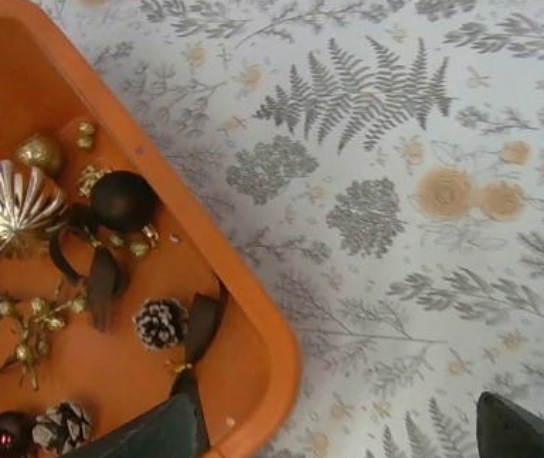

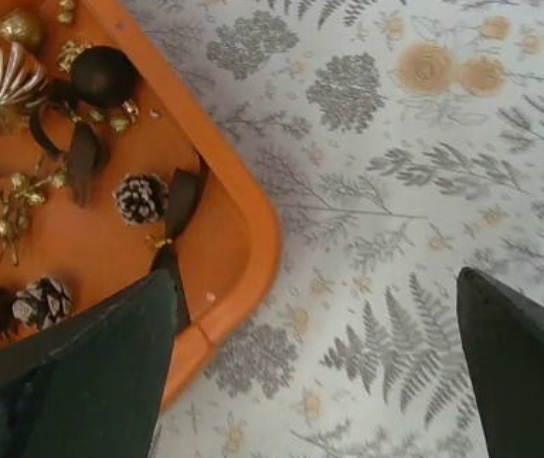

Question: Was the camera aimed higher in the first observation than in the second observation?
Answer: yes

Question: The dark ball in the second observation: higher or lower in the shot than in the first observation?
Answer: higher

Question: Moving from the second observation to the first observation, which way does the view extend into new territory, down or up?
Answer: up

